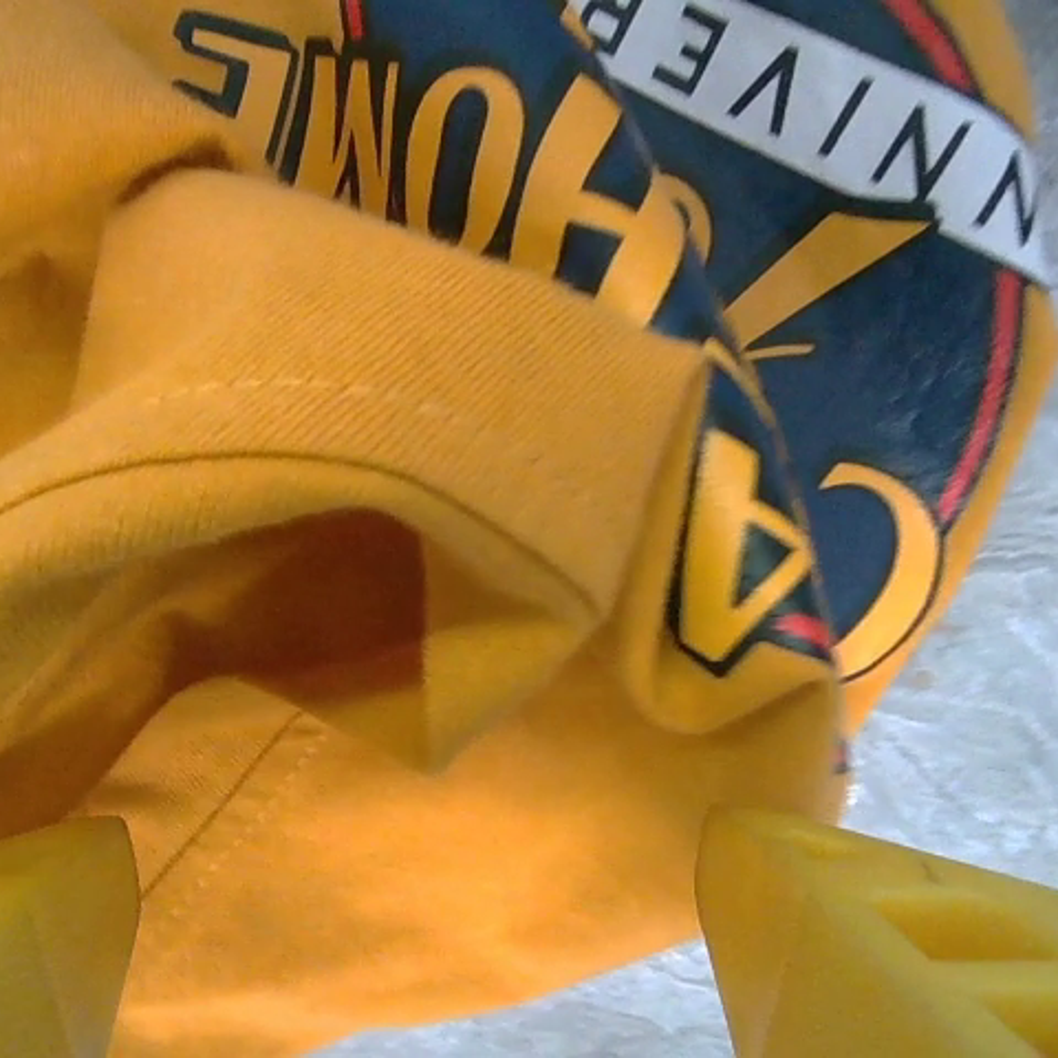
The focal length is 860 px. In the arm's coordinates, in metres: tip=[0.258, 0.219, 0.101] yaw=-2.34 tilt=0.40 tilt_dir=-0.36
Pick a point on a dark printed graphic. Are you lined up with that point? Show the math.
Dark printed graphic: pixel (803, 287)
Spot straight below the gripper: (445, 781)
Error right in the picture ≈ 0.056 m
Error up in the picture ≈ 0.071 m
Picture right, in the arm's axes = (cos(yaw), sin(yaw)) = (cos(-2.34), sin(-2.34)) = (-0.696, -0.718)
Picture up, in the arm's axes = (-sin(yaw), cos(yaw)) = (0.718, -0.696)
Move = error right * picture right + error up * picture up = 0.056 * (-0.696, -0.718) + 0.071 * (0.718, -0.696) = (0.012, -0.090) m
Target = tip + move = (0.258, 0.219) + (0.012, -0.090) = (0.270, 0.129) m
Distance to move = sqrt(0.012^2 + (-0.090)^2) = 0.091 m
Lined up (within 0.02 m)? 0.091 >= 0.02, so no
